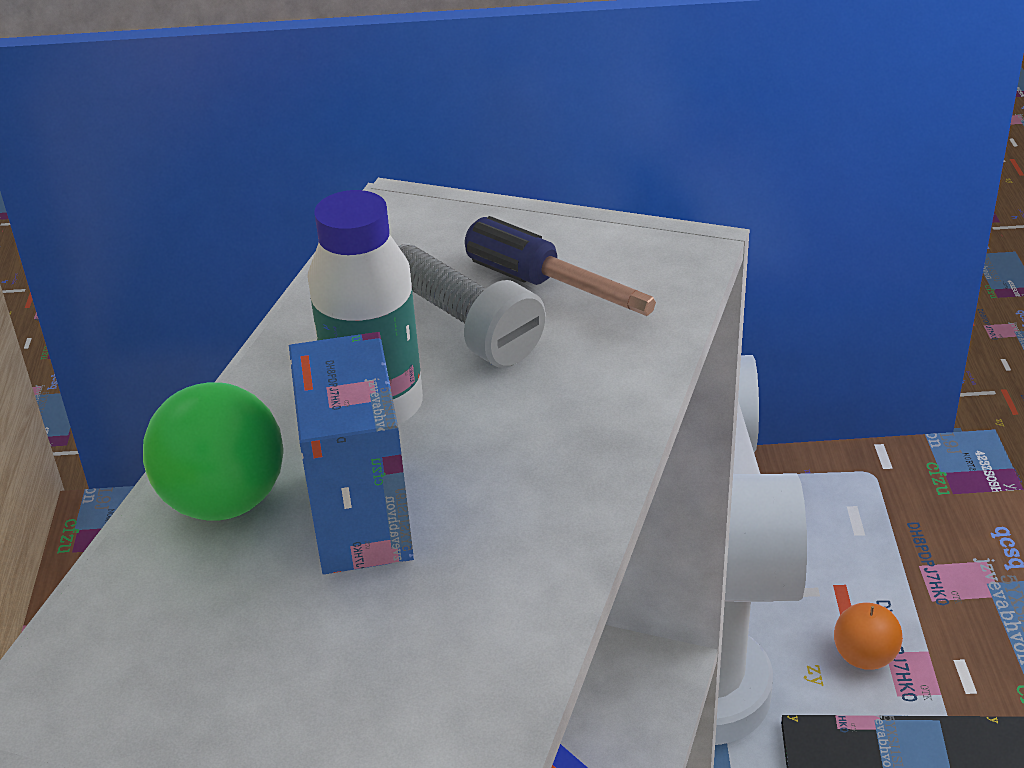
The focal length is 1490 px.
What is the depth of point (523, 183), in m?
1.56
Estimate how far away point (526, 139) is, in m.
1.52
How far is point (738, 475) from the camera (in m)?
1.08
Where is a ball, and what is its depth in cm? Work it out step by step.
Position in the image: (213, 451)
Edge pixels: (163, 500), (262, 402)
Size in the image = sqrt((262 - 163)^2 + (500 - 402)^2) = 139 px
True size ≈ 5.5 cm
Distance = focal length * true size / size in the image = 1490 * 5.5 / 139 = 59.0 cm
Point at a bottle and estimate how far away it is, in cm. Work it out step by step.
Position in the image: (366, 288)
Edge pixels: (313, 314), (413, 302)
Size in the image = sqrt((413 - 313)^2 + (314 - 302)^2) = 101 px
True size ≈ 4.3 cm
Distance = focal length * true size / size in the image = 1490 * 4.3 / 101 = 63.4 cm
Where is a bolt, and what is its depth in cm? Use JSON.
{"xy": [485, 312], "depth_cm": 67.4}
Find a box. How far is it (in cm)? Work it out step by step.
Position in the image: (351, 452)
Edge pixels: (334, 338), (369, 566)
Size in the image = sqrt((369 - 334)^2 + (566 - 338)^2) = 231 px
True size ≈ 9.2 cm
Distance = focal length * true size / size in the image = 1490 * 9.2 / 231 = 59.3 cm
